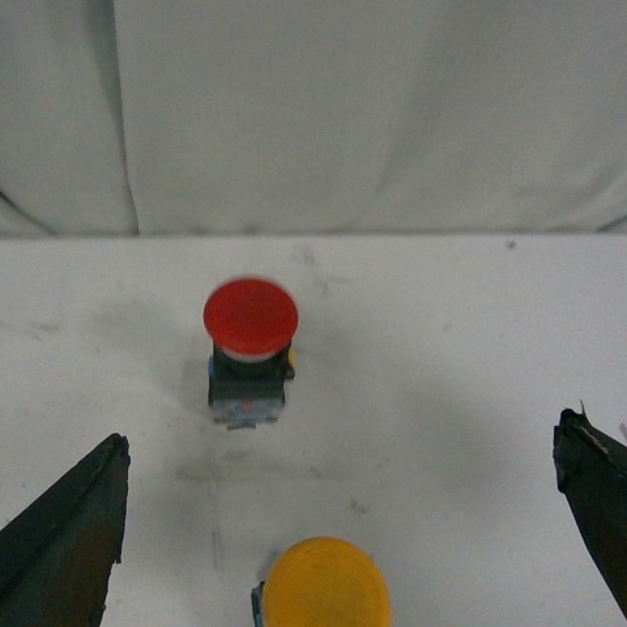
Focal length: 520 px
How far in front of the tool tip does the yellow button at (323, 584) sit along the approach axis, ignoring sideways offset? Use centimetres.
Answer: 1.7 cm
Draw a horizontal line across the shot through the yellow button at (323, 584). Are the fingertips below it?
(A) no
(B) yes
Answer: A
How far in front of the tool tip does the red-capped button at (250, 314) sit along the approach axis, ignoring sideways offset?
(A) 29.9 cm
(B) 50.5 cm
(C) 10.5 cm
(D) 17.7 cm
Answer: C
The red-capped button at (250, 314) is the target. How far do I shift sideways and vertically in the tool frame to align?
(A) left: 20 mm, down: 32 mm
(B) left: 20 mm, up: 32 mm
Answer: A
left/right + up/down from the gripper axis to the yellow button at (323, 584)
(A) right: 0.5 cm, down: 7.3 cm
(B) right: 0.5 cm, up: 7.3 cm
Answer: A
